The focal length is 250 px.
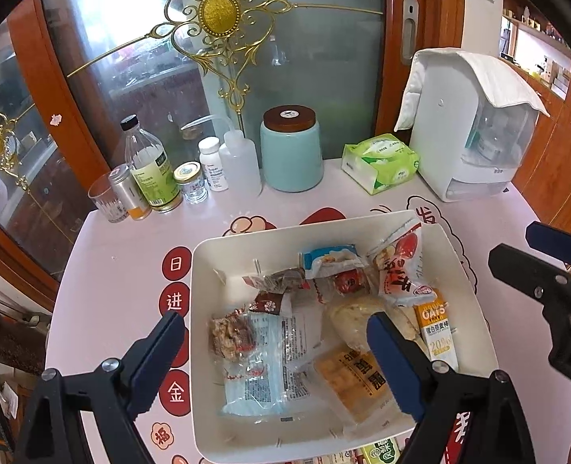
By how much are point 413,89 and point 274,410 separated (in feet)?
1.779

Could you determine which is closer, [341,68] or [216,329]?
[216,329]

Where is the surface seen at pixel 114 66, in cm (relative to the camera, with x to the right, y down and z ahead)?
(-29.7, -30.5, 28.4)

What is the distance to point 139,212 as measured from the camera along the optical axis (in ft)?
1.410

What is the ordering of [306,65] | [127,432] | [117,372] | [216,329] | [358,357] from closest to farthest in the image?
[127,432]
[117,372]
[358,357]
[216,329]
[306,65]

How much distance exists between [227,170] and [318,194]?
0.168 metres

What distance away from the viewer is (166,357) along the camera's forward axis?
8.1 centimetres

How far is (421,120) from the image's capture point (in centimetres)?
39.4

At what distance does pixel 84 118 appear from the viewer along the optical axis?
1.089 feet

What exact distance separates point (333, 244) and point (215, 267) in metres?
0.160

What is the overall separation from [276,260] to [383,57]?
44.5 centimetres

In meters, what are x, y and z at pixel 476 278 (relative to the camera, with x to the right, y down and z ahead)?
(0.326, 0.072, 0.320)

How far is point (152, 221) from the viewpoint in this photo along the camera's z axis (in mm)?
437

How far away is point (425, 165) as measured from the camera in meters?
0.423

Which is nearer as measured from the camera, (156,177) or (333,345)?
(333,345)

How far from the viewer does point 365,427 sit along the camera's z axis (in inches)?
6.51

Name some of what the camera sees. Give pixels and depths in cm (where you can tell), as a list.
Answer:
- white tray (202, 337): 23.4 cm
- green tissue pack (380, 162): 40.6 cm
- blue packet (330, 256): 29.6 cm
- cloth (488, 74)
- teal jar (292, 152): 38.6 cm
- red-and-white packet (402, 268): 25.3 cm

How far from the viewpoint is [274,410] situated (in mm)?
209
